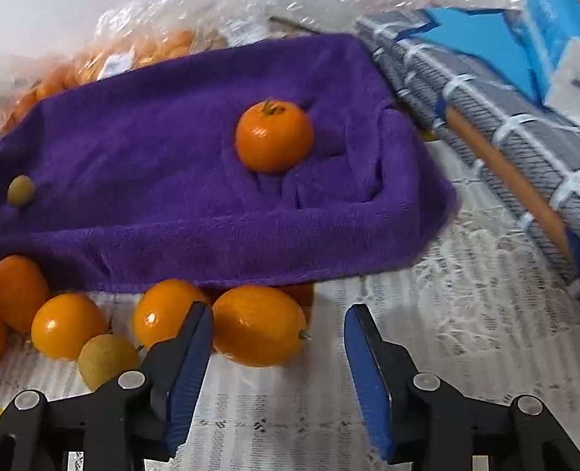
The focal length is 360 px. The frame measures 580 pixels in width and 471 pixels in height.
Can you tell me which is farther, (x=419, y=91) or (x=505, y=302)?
(x=419, y=91)

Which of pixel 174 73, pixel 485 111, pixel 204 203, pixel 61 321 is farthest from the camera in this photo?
pixel 174 73

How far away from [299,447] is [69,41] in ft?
1.836

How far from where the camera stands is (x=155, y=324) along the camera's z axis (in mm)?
129

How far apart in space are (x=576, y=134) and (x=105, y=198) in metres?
0.306

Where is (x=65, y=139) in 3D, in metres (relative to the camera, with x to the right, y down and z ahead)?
(-0.216, -0.091, 0.290)

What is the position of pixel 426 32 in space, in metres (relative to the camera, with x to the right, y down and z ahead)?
(0.100, -0.145, 0.217)

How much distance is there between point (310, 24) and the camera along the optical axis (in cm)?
29.8

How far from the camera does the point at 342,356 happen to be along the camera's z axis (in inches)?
5.34

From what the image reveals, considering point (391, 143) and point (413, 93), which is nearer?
point (391, 143)

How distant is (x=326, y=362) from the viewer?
0.135 meters

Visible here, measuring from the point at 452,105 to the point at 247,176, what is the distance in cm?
12.2

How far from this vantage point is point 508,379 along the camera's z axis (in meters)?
0.114

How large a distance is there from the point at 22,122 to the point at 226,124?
0.230m

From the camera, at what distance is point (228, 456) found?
0.115m

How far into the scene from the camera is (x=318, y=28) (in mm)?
295

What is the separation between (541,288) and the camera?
13.5 centimetres

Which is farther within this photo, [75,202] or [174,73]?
[174,73]

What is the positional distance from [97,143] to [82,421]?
0.879ft

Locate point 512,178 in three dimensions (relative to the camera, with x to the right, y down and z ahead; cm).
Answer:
(10.9, -2.7, 15.0)

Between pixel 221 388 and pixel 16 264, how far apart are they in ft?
0.406

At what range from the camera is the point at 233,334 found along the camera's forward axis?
4.78 inches

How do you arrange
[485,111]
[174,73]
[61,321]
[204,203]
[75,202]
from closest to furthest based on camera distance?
[61,321], [485,111], [204,203], [75,202], [174,73]
